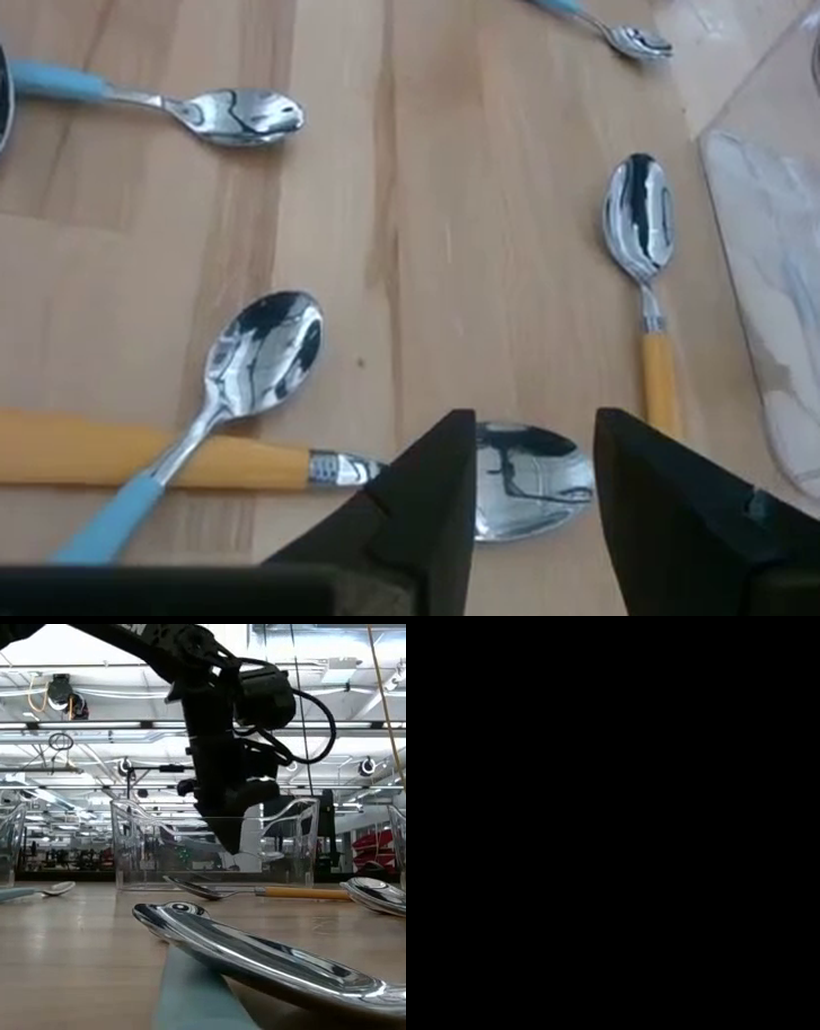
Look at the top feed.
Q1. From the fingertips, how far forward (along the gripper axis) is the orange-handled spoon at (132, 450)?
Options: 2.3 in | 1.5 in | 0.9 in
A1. 2.3 in

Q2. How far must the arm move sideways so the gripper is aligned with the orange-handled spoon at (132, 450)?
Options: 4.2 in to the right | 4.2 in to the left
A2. 4.2 in to the left

